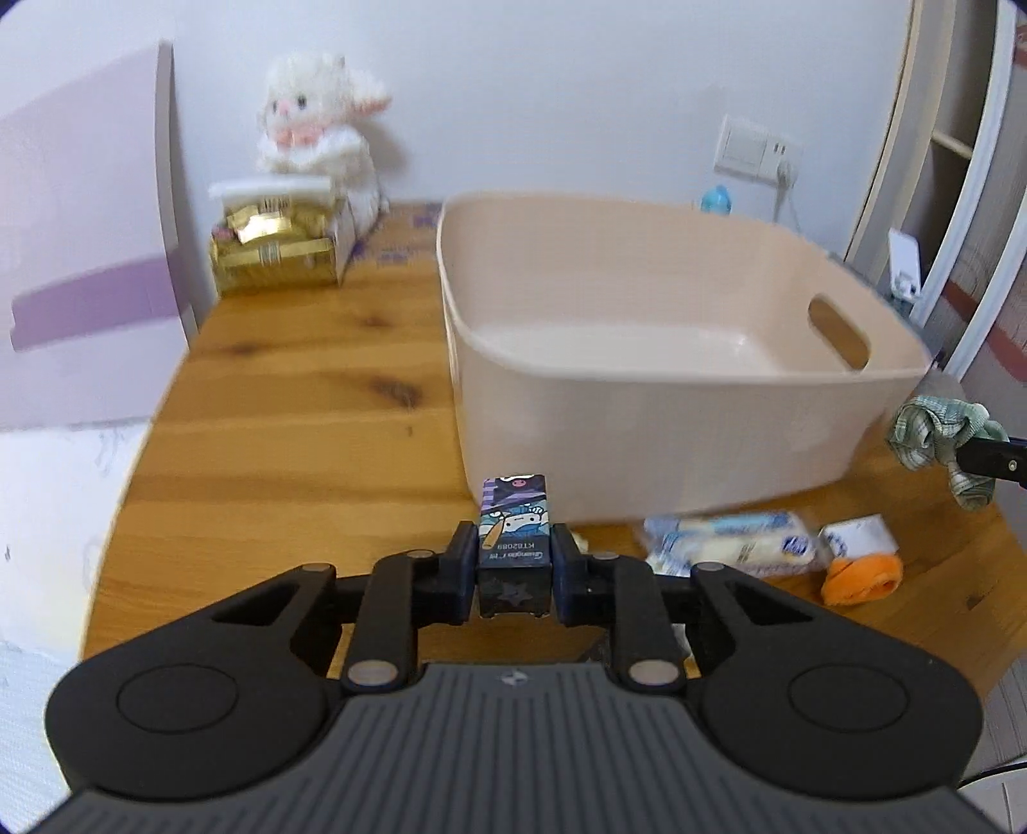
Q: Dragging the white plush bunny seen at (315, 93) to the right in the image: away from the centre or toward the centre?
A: toward the centre
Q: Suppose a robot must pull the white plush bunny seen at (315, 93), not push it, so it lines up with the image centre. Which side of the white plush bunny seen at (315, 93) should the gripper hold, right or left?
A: right
